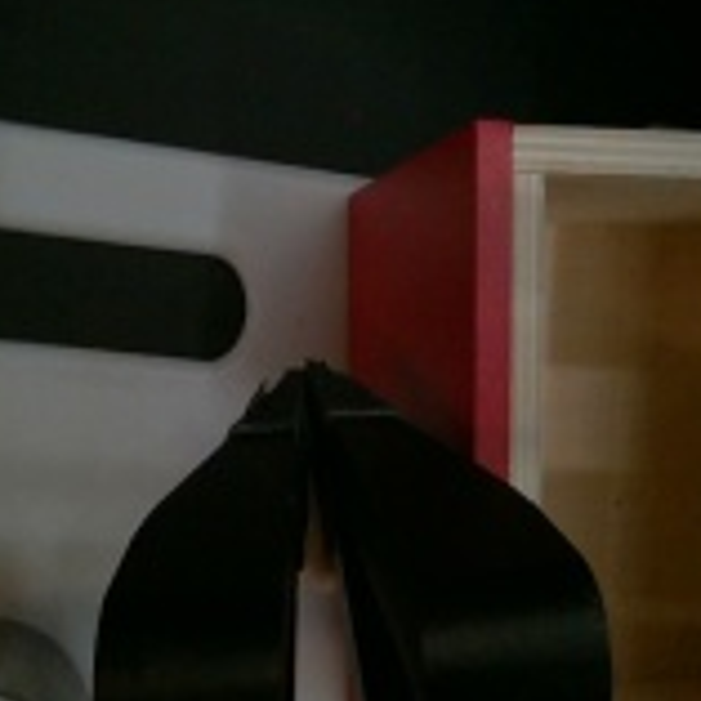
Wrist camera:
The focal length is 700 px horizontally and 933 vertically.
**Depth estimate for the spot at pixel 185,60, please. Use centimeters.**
21.8 centimeters.

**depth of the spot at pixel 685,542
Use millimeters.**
250 millimeters.

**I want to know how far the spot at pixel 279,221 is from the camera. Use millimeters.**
223 millimeters.

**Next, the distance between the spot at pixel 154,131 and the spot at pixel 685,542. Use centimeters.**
20.4 centimeters.

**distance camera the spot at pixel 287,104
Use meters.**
0.228 meters.

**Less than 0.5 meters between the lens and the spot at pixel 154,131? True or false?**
True.

